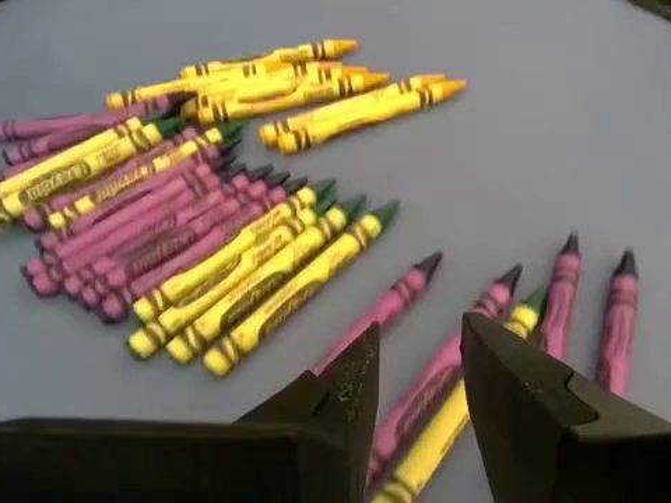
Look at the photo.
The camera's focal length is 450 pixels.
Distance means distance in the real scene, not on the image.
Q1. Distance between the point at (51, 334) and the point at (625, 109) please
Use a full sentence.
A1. A string stretched from the point at (51, 334) to the point at (625, 109) would measure 25.4 cm.

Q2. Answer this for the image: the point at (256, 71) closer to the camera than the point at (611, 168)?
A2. no

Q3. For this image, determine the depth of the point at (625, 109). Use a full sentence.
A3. From the lens, the point at (625, 109) is about 19.6 cm away.

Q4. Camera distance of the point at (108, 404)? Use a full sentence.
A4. In this image, the depth of the point at (108, 404) is roughly 15.0 cm.

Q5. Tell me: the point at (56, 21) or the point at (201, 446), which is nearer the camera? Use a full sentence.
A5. Of the point at (56, 21) and the point at (201, 446), the one in front from the camera's view is the point at (201, 446).

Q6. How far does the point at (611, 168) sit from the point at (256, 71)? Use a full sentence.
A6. A string stretched from the point at (256, 71) to the point at (611, 168) would measure 17.0 cm.

